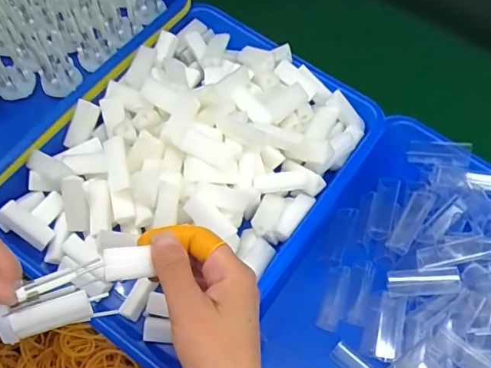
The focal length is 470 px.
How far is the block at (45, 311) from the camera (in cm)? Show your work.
Endpoints: (11, 327), (90, 303)
True size ≈ 5.0 cm
Size in the image = √((90 − 11)² + (327 − 303)²) = 83 px
Depth = focal length × true size / size in the image = 470 × 5.0 / 83 = 28.3 cm
